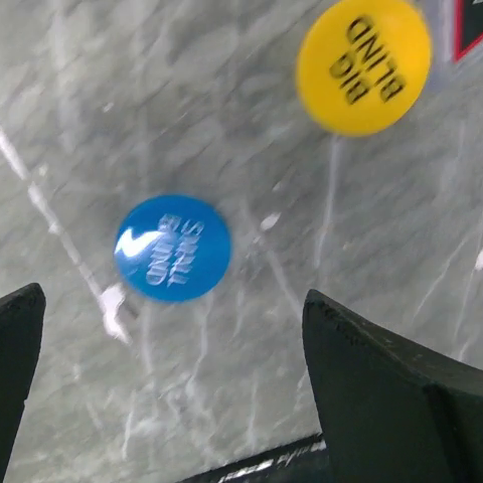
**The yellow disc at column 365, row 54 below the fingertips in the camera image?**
no

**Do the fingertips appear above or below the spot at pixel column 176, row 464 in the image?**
above

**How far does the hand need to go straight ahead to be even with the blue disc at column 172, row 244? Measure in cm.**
3.5

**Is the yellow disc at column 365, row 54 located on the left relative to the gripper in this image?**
no

